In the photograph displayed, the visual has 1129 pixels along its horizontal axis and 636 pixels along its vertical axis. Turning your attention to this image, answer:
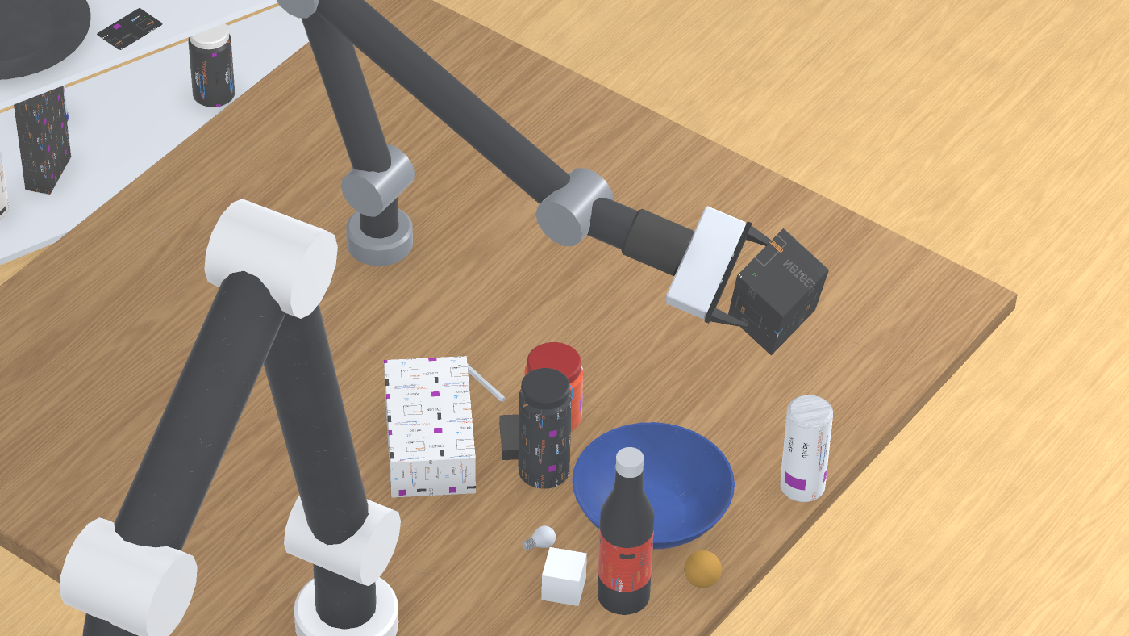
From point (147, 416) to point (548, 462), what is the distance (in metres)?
0.495

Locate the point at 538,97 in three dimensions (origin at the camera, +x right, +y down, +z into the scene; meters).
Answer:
(-0.035, -0.292, 4.328)

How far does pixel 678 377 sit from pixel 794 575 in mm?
681

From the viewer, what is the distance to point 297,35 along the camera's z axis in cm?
534.5

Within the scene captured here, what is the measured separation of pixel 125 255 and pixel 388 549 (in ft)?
2.350

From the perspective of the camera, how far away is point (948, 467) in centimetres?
470.6

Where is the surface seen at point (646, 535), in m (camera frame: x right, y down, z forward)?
(0.091, 0.241, 3.617)

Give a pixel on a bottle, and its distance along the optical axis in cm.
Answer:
(626,539), 360.9 cm

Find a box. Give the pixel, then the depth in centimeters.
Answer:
(777, 290), 366.3 centimeters

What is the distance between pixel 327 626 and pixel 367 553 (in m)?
0.153

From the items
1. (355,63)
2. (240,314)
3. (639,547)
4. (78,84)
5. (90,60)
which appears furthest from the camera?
(78,84)

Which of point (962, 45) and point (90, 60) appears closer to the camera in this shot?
point (90, 60)

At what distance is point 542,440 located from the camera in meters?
3.767

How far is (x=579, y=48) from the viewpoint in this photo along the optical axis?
17.554 ft

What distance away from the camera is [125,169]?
5.107m

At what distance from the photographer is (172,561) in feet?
9.943

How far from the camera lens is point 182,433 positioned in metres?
3.071

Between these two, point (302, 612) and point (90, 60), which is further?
point (90, 60)

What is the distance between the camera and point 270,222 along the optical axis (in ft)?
10.235
